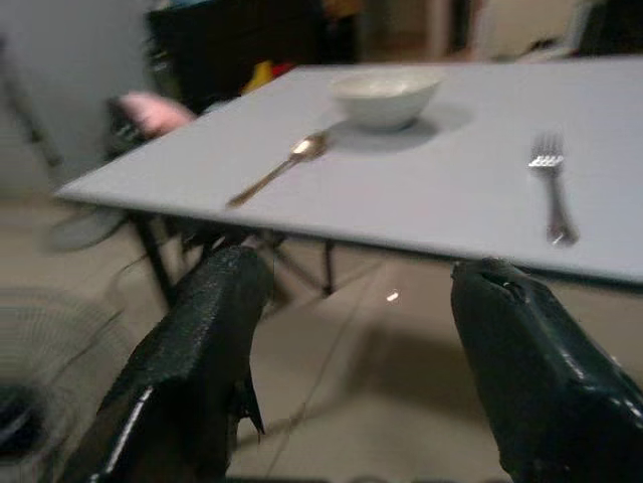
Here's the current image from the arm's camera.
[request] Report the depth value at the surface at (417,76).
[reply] approximately 597 millimetres
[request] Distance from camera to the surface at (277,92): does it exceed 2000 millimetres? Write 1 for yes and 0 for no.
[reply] 0
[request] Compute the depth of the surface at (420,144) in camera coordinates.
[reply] approximately 520 millimetres
